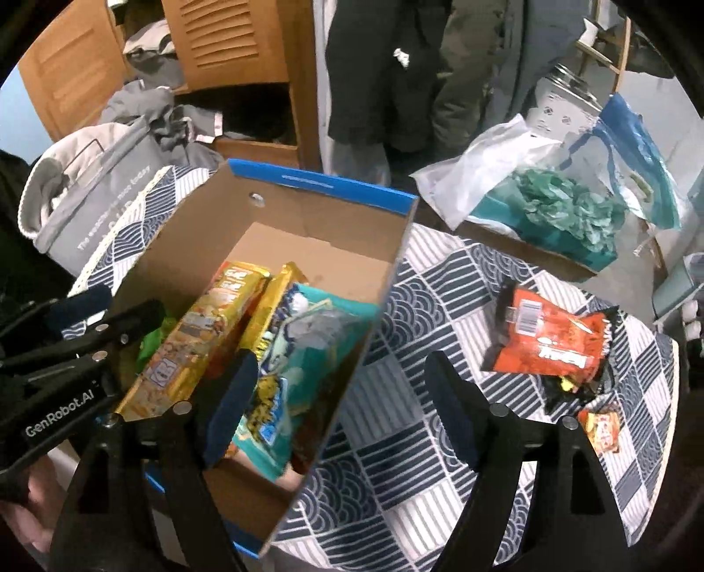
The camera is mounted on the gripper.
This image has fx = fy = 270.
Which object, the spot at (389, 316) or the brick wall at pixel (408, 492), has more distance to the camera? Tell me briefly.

This photo doesn't show any brick wall.

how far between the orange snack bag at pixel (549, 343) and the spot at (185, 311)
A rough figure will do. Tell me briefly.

My estimate is 0.40 metres.

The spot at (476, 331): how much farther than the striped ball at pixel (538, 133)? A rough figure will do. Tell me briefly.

I don't see a striped ball.

